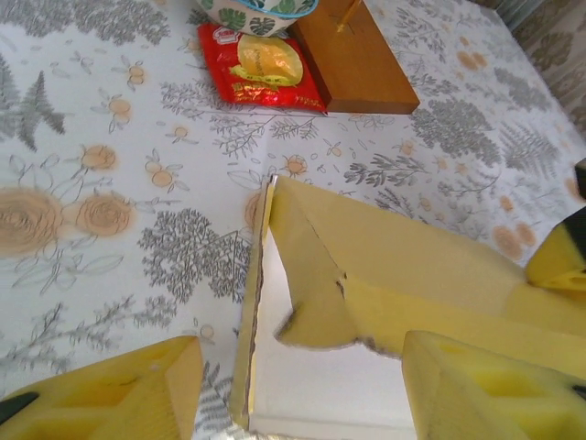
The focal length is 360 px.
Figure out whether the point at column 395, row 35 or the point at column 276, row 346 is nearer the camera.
The point at column 276, row 346

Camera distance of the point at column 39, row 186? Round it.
Around 0.20 meters

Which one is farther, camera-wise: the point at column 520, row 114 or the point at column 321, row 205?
The point at column 520, row 114

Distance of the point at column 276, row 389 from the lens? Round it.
Around 0.21 meters

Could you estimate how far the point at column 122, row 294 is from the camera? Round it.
Around 0.19 meters

